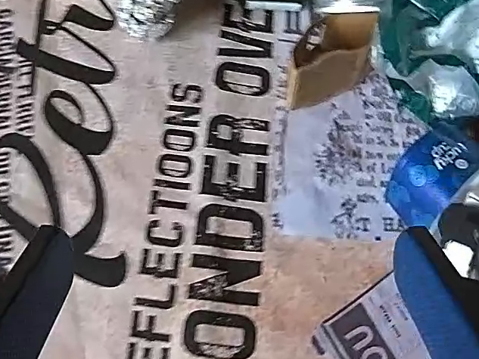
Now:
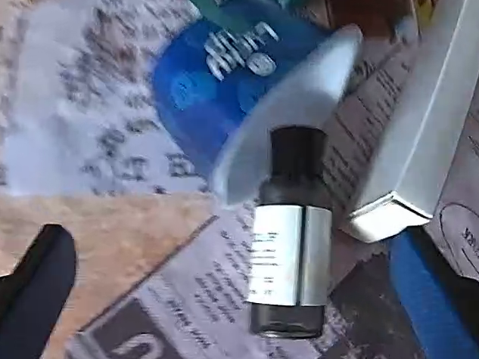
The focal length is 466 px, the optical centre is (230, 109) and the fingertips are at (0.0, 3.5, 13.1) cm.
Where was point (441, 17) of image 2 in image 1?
out of view
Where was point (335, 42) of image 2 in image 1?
out of view
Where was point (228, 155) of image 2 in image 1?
[439, 217]
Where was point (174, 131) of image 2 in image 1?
[403, 201]
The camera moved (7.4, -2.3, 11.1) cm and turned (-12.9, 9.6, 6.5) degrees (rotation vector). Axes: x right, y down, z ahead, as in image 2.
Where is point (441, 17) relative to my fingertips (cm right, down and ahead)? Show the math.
In image 1: out of view, so can't triangulate
Depth ≈ 19.7 cm
Right of the camera ≈ 9.8 cm
Down from the camera ≈ -4.3 cm
From the fingertips = (right, down, depth) - fingertips = (9.8, -4.3, 19.7) - (0.0, 3.5, 13.1) = (9.8, -7.8, 6.6) cm
Between the fingers? no
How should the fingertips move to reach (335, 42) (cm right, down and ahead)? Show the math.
In image 1: out of view, so can't triangulate
Depth ≈ 13.8 cm
Right of the camera = (x - centre x) * depth / focal length = (335 - 230) * 13.8 / 466 = 3.1 cm
Down from the camera = (y - centre y) * depth / focal length = (42 - 109) * 13.8 / 466 = -2.0 cm
From the fingertips = (right, down, depth) - fingertips = (3.1, -2.0, 13.8) - (0.0, 3.5, 13.1) = (3.1, -5.5, 0.7) cm
Between the fingers? no
